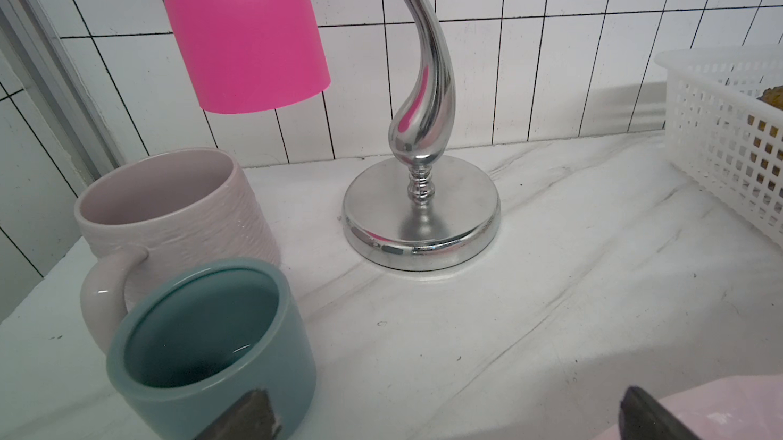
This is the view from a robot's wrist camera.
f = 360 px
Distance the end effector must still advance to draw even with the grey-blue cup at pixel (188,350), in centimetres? The grey-blue cup at pixel (188,350): 6.8 centimetres.
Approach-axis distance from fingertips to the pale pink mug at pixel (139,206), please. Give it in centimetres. 14.0 centimetres ahead.
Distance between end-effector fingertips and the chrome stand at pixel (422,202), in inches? Estimated at 8.6 inches.
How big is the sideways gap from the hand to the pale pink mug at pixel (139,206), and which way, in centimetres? My estimate is 18.7 centimetres left.
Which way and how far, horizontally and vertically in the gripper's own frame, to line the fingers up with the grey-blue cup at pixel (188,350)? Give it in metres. Move the gripper 0.124 metres left and 0.058 metres down.
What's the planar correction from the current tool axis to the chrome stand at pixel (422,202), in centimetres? The sideways and vertical offset from the gripper's axis to the chrome stand at pixel (422,202) is 0.7 centimetres left and 5.2 centimetres down.
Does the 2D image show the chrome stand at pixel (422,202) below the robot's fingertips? No.
